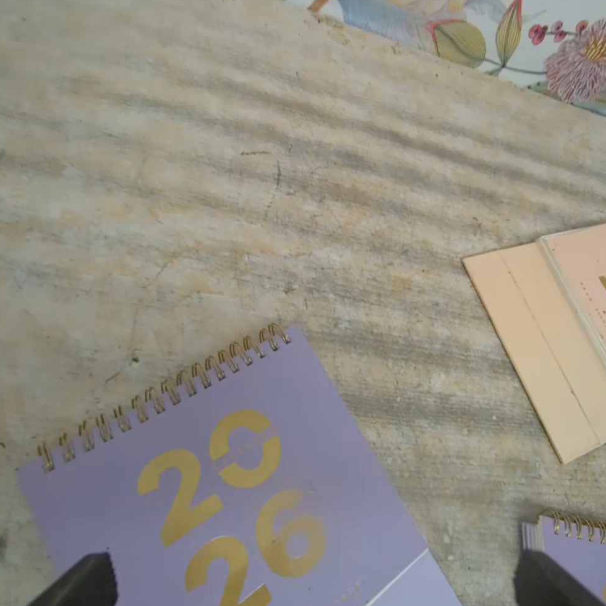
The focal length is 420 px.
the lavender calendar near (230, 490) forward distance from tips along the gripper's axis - 9 centimetres
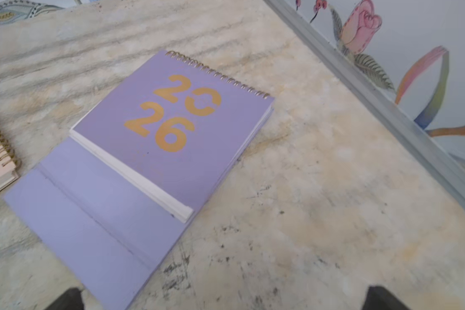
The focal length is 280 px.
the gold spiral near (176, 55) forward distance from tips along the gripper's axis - 28 centimetres
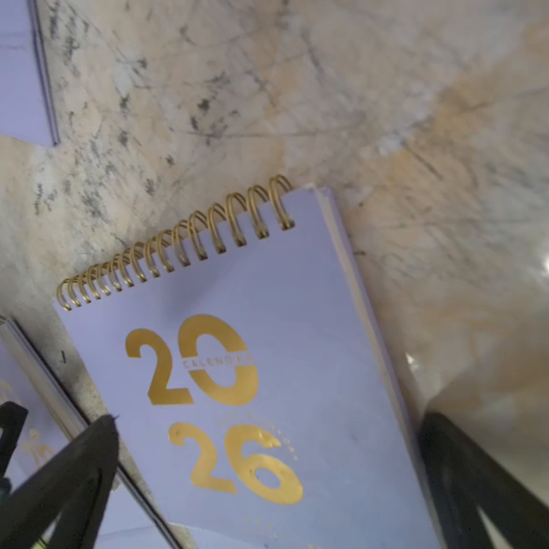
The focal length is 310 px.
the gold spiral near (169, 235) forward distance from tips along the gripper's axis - 4 centimetres
